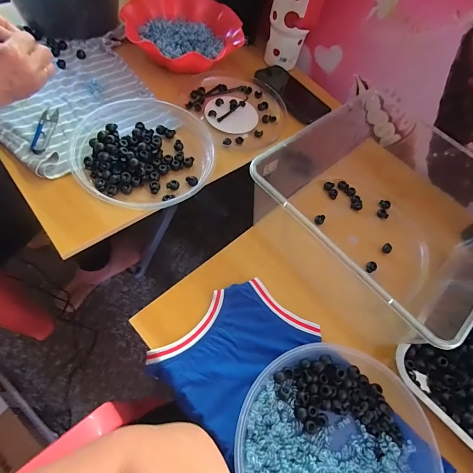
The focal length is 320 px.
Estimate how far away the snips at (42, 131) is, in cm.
49.7
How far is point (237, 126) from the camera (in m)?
0.588
